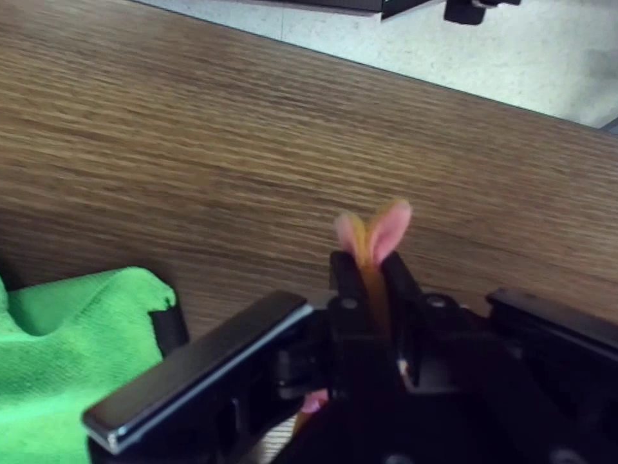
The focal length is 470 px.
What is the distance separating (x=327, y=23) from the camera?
0.91 metres

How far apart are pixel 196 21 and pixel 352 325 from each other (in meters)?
0.17

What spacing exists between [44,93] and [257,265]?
132 mm

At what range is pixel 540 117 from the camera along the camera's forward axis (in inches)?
10.27

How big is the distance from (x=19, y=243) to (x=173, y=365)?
0.18m

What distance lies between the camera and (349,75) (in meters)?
0.24

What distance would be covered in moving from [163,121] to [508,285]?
0.22 metres

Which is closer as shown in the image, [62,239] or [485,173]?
[62,239]

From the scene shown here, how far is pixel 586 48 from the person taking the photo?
1.00 metres

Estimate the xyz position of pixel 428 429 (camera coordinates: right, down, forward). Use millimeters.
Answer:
(20, 33, 78)

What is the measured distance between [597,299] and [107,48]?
31.6 centimetres

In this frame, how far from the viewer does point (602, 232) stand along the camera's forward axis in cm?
29.1

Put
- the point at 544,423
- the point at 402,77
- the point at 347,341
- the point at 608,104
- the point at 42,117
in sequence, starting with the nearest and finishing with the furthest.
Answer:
the point at 544,423 → the point at 347,341 → the point at 42,117 → the point at 402,77 → the point at 608,104

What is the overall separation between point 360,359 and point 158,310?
0.17m

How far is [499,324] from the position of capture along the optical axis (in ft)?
0.41

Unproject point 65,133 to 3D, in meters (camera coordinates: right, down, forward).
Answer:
(-0.115, -0.047, 0.220)

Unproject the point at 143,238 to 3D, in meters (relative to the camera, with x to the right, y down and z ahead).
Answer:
(-0.086, 0.004, 0.241)

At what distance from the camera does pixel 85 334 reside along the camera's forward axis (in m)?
0.24

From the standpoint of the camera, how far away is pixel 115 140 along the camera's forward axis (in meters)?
0.23

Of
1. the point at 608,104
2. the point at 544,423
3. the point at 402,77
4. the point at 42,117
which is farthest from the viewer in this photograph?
the point at 608,104

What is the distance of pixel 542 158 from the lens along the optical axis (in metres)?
0.27

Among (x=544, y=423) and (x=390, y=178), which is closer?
(x=544, y=423)

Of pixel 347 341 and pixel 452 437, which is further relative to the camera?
pixel 347 341
